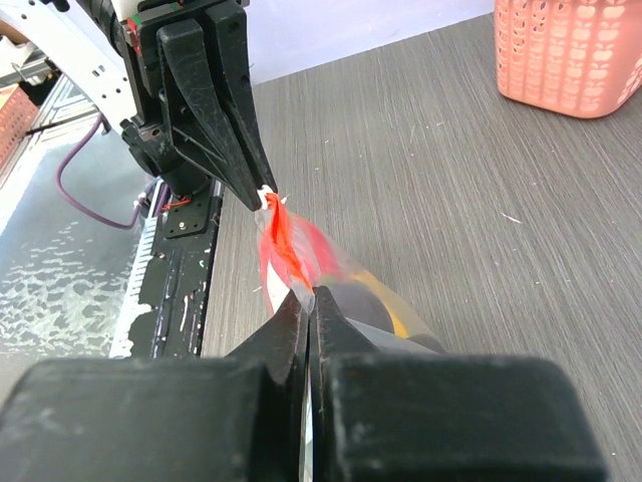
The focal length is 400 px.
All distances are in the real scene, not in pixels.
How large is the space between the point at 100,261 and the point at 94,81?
268 millimetres

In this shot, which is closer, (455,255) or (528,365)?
(528,365)

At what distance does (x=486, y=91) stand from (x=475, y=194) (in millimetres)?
194

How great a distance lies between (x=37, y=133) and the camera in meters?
0.95

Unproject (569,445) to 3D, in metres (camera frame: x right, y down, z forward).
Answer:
(0.020, 0.015, 0.030)

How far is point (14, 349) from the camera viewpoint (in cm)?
55.5

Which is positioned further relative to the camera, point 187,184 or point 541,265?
point 187,184

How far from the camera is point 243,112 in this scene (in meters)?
0.25

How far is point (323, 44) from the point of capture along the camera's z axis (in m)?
0.74

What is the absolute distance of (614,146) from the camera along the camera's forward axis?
45.1 cm

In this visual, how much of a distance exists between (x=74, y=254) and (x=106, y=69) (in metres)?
0.31

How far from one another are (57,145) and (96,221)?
349mm

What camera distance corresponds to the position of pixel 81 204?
718mm

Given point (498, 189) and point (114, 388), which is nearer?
point (114, 388)

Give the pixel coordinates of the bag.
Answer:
(286,251)

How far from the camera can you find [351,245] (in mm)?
484

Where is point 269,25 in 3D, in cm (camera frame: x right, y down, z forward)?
(-8.4, -40.0, 71.3)

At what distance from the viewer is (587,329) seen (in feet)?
1.16
